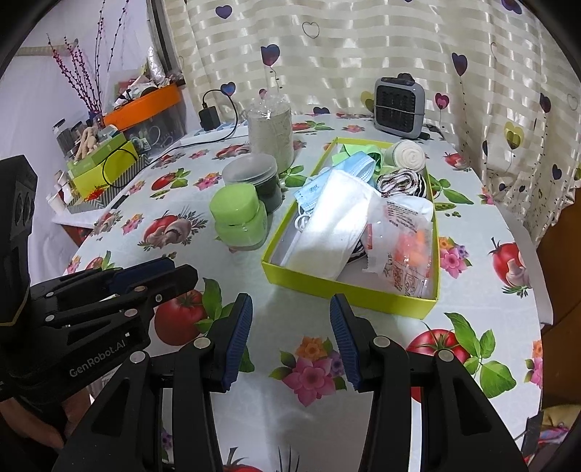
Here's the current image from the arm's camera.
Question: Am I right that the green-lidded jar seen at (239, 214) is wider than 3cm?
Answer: yes

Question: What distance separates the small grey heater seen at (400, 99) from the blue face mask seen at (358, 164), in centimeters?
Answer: 32.7

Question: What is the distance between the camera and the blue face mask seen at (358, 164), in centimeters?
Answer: 19.1

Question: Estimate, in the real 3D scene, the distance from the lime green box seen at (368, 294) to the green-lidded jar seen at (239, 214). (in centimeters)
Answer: 13.7

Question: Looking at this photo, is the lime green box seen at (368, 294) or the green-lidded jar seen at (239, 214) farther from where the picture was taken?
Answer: green-lidded jar

